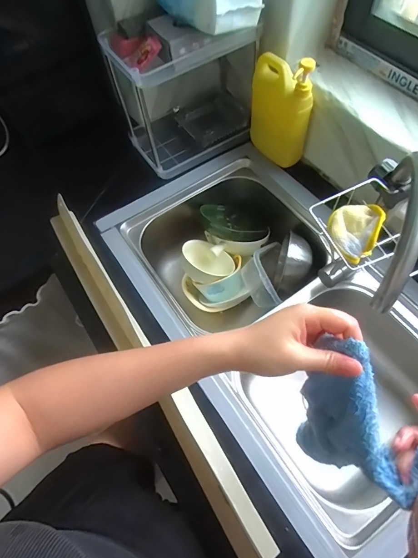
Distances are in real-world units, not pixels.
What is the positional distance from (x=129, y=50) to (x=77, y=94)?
0.260 meters

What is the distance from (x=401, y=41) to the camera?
647 millimetres

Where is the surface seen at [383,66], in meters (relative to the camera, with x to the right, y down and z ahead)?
(0.341, -0.415, 0.686)

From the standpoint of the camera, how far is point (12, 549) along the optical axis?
227 mm

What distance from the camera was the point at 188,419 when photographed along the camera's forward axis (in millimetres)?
559

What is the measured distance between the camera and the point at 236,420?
581 mm

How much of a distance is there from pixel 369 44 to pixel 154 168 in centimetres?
50.4

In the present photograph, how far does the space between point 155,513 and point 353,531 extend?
29.6cm

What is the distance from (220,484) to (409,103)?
74.8cm

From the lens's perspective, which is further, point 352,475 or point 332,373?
point 352,475

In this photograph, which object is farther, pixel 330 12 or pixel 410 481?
pixel 330 12

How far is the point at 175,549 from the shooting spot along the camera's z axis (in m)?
0.392

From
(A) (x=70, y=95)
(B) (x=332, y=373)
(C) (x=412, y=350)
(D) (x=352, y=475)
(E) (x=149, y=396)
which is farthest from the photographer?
(A) (x=70, y=95)

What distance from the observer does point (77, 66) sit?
2.809 ft

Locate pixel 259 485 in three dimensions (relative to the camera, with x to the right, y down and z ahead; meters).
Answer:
(0.077, 0.313, 0.531)

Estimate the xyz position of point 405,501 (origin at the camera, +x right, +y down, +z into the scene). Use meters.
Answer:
(0.171, 0.192, 0.304)

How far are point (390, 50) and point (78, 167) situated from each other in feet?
2.578

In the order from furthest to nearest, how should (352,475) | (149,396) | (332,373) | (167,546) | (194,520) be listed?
1. (352,475)
2. (194,520)
3. (167,546)
4. (149,396)
5. (332,373)

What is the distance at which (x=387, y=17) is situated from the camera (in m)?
0.644

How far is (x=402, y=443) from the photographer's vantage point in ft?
1.068

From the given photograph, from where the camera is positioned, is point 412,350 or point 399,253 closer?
point 399,253

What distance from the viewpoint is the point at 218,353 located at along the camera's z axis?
0.313 meters

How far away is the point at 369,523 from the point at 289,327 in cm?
40.4
